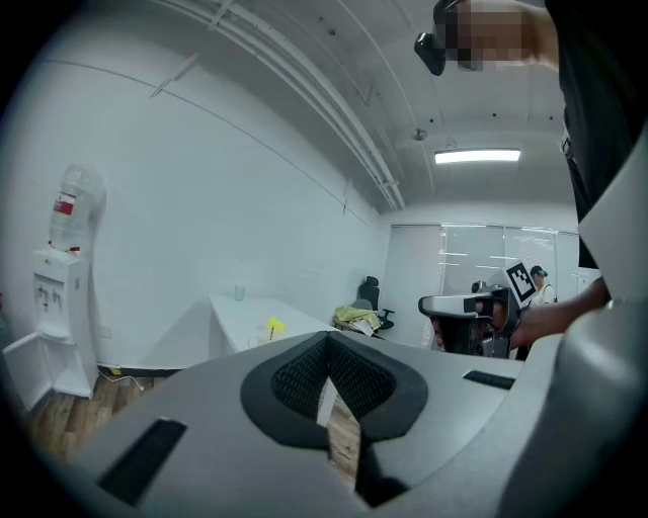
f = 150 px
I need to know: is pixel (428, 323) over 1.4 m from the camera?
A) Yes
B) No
A) Yes
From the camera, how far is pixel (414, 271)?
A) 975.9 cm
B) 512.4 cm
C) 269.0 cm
C) 269.0 cm
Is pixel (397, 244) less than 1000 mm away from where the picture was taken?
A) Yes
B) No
B) No
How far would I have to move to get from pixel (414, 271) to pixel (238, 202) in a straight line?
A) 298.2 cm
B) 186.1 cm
A) 298.2 cm
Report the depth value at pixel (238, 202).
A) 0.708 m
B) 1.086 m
B) 1.086 m
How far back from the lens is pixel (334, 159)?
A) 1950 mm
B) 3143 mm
A) 1950 mm
